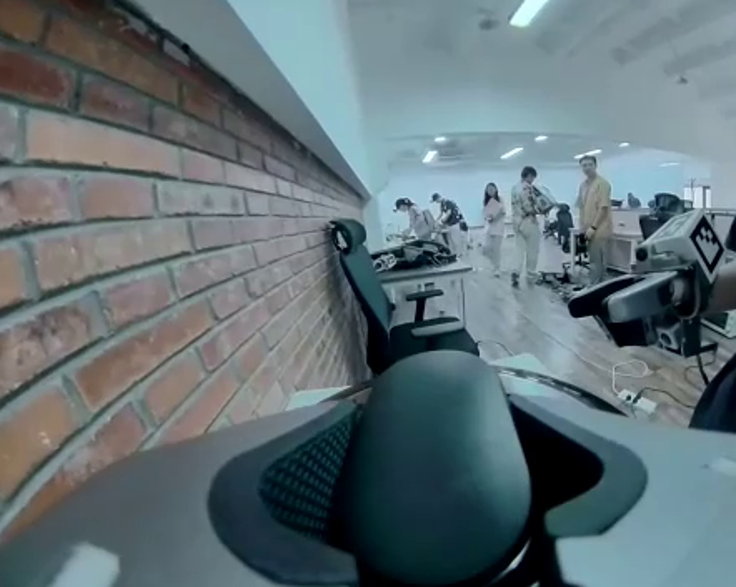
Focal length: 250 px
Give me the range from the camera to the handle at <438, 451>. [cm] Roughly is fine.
8
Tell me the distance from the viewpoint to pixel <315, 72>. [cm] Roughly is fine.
60
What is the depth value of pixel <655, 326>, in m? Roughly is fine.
0.18
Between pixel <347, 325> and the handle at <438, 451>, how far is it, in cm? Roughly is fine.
129
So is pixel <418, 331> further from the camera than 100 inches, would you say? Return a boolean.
false
